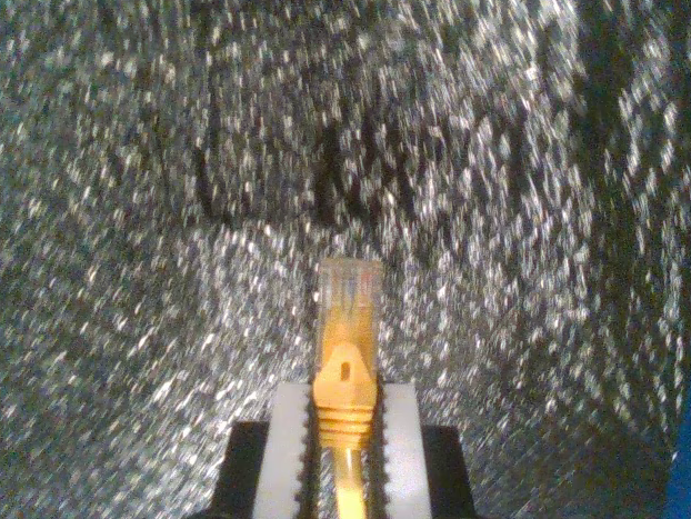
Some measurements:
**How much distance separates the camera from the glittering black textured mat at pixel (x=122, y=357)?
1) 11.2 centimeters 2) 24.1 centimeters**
2)

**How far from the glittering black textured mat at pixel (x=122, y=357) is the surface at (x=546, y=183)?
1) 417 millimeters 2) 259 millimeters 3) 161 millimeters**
3)

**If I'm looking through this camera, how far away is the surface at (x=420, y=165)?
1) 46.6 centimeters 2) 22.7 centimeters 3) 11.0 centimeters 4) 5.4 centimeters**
2)

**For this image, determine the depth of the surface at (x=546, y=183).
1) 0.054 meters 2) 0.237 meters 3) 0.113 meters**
2)

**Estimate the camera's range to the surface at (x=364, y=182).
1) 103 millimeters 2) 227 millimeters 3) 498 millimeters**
2)

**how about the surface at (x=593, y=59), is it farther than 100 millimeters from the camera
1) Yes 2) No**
1)

